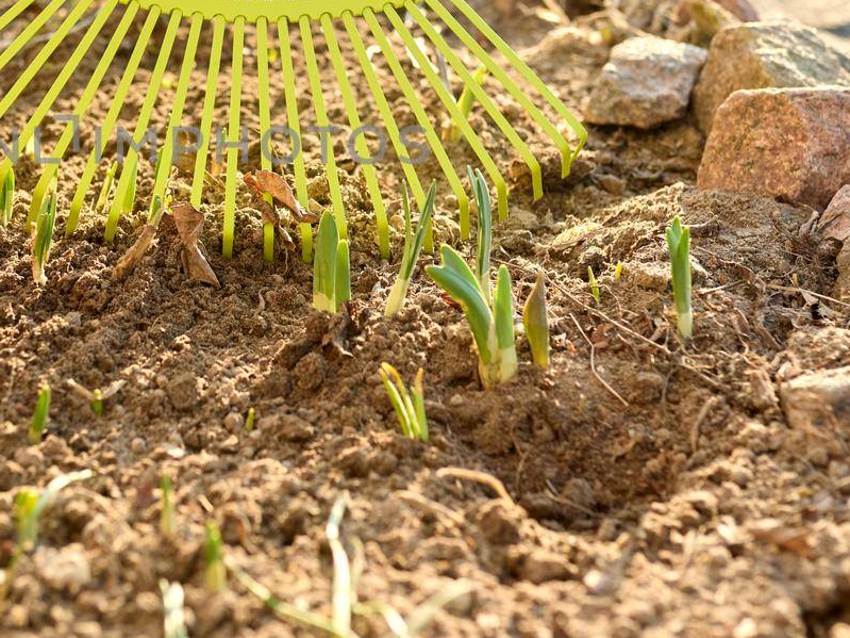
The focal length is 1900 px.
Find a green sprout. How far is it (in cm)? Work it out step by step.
Pixel: (480, 315)
Edges: (448, 245), (509, 378)
Apparent size = sqrt((509 - 448)**2 + (378 - 245)**2) = 146 px
Physical size ~ 8.1 cm
Depth = focal length * physical size / apparent size = 1900 * 8.1 / 146 = 105.4 cm
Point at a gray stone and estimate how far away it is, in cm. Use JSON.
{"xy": [801, 143], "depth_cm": 121.3}
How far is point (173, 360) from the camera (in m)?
1.098
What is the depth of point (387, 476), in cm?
100.9
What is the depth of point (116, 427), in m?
1.048
